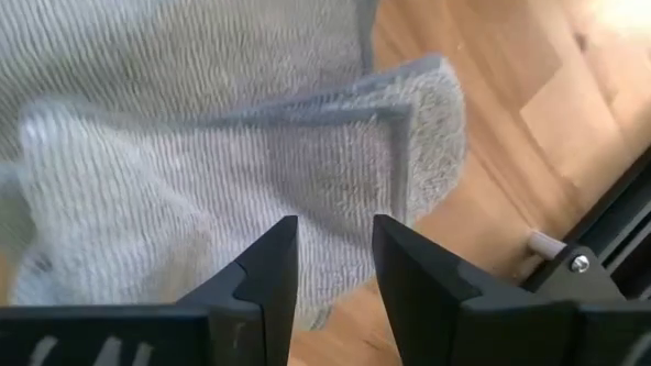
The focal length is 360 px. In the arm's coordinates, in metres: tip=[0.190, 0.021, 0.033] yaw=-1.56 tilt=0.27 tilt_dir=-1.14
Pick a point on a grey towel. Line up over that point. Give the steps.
Grey towel: at (333, 234)
Where the gripper would land: (309, 195)
Error right in the picture ~ 0.010 m
Error up in the picture ~ -0.017 m
Picture right, in the arm's axes = (cos(yaw), sin(yaw)) = (cos(-1.56), sin(-1.56)) = (0.011, -1.000)
Picture up, in the arm's axes = (-sin(yaw), cos(yaw)) = (1.000, 0.011)
Move = error right * picture right + error up * picture up = 0.010 * (0.011, -1.000) + (-0.017) * (1.000, 0.011) = (-0.017, -0.010) m
Goal = tip + move = (0.190, 0.021) + (-0.017, -0.010) = (0.173, 0.011) m
Length of the move = sqrt((-0.017)**2 + (-0.010)**2) = 0.01972 m
Lined up before moving (within 0.02 m)? 0.01972 < 0.02, so yes
